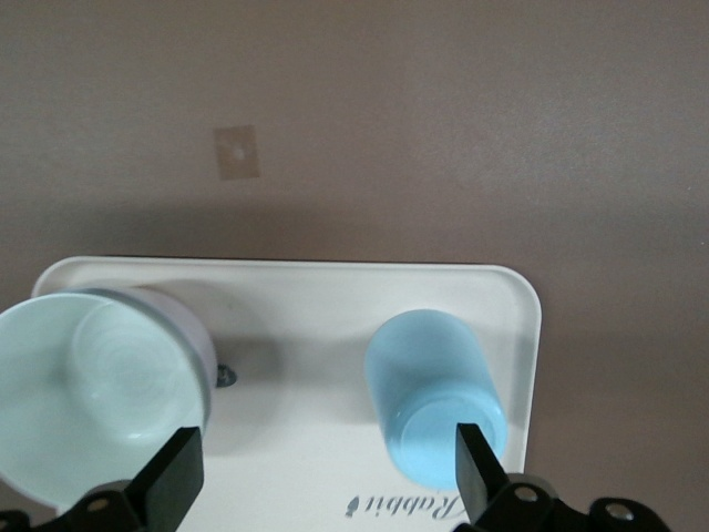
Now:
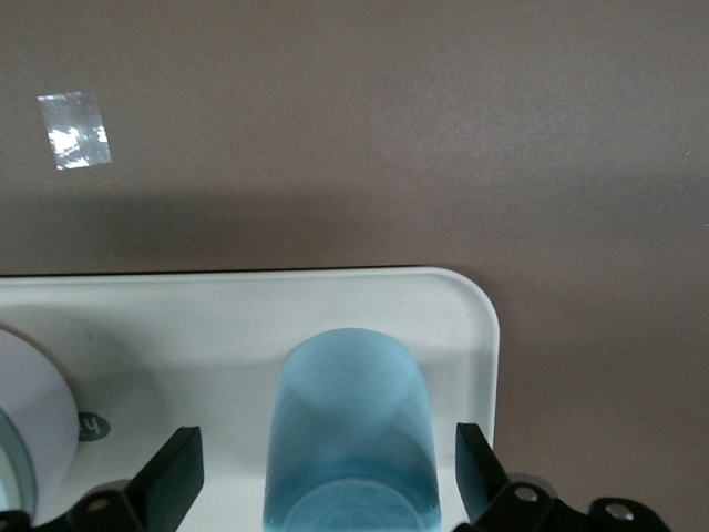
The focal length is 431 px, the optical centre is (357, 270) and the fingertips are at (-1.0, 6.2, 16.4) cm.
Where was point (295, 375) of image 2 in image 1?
[387, 340]
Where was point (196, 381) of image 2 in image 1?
[307, 344]
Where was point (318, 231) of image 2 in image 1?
[407, 234]
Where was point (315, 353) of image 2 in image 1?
[402, 325]
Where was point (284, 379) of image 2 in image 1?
[378, 344]
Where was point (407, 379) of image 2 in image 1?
[473, 347]
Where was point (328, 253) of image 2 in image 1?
[413, 251]
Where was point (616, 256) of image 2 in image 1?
[632, 264]
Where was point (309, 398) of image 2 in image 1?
[402, 356]
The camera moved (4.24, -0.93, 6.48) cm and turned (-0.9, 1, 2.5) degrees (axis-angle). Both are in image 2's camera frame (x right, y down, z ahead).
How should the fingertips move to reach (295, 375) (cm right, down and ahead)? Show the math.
Same point in image 1: (387, 340)
Lens distortion: small
Without the rotation = (387, 340) rotated by (0.9, -1, -2.5) degrees = (382, 332)
Parallax in x = 382 − 295 = 87 px
Pixels from centre = 382 − 357 = 25 px
Depth = (focal length × move right − pixels from centre × move ahead) ÷ parallax = (431 × 4.24 − 25 × 6.48) ÷ 87 = (1827.44 − 162) ÷ 87 = 1665.44 ÷ 87 = 19.1 cm
Right of the camera = (x − centre x) × depth ÷ focal length = (295 − 357) × 19.1 ÷ 431 = -2.7 cm
Down from the camera = (y − centre y) × depth ÷ focal length = (375 − 270) × 19.1 ÷ 431 = 4.7 cm
Offset = (right, down, depth) − fingertips = (-2.7, 4.7, 19.1) − (-1.0, 6.2, 16.4) = (-1.7, -1.5, 2.7) cm
Would the fingertips close on that exact spot? no
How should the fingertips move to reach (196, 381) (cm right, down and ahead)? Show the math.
Same point in image 1: (307, 344)
Lens distortion: small
Without the rotation = (307, 344) rotated by (0.9, -1, -2.5) degrees = (303, 339)
Parallax in x = 303 − 196 = 107 px
Pixels from centre = 303 − 357 = -54 px
Depth = (focal length × move right − pixels from centre × move ahead) ÷ parallax = (431 × 4.24 − (-54) × 6.48) ÷ 107 = (1827.44 − (-349.92)) ÷ 107 = 2177.36 ÷ 107 = 20.3 cm
Right of the camera = (x − centre x) × depth ÷ focal length = (196 − 357) × 20.3 ÷ 431 = -7.6 cm
Down from the camera = (y − centre y) × depth ÷ focal length = (381 − 270) × 20.3 ÷ 431 = 5.2 cm
Offset = (right, down, depth) − fingertips = (-7.6, 5.2, 20.3) − (-1.0, 6.2, 16.4) = (-6.6, -1.0, 3.9) cm
Would the fingertips close on that exact spot? no
